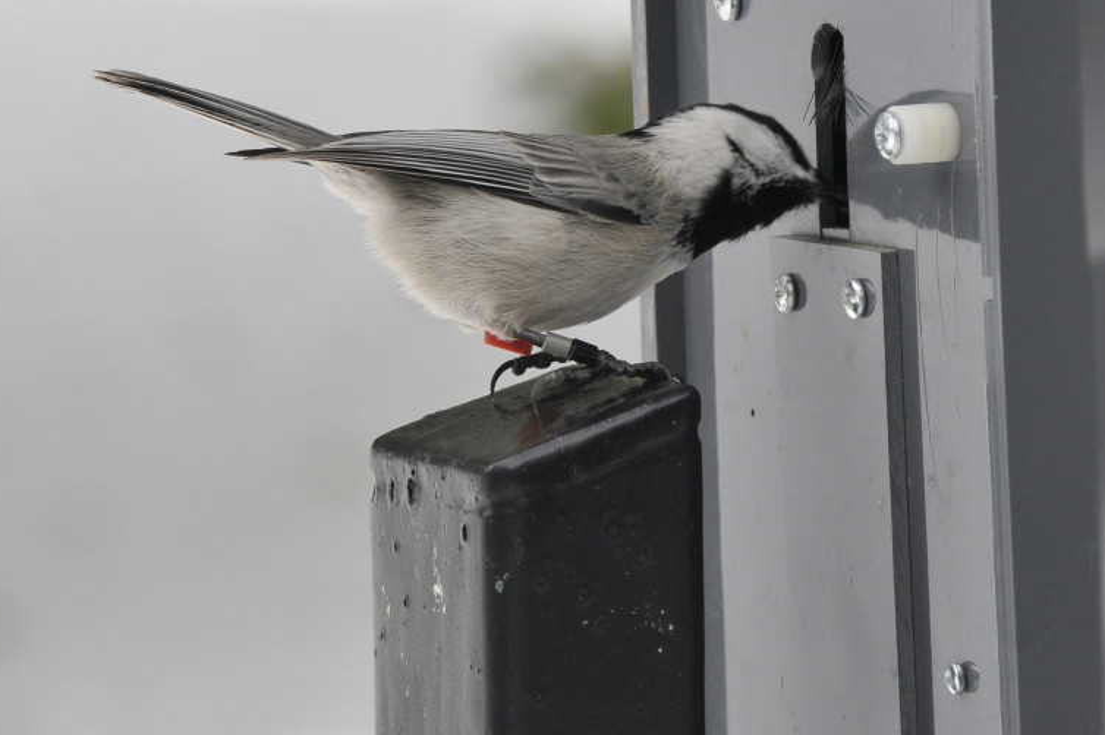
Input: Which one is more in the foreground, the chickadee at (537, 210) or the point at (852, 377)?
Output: The point at (852, 377).
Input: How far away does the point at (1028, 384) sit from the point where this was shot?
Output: Approx. 13.2 in.
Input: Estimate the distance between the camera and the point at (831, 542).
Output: Approx. 14.7 in.
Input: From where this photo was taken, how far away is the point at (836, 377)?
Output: Approx. 14.6 in.
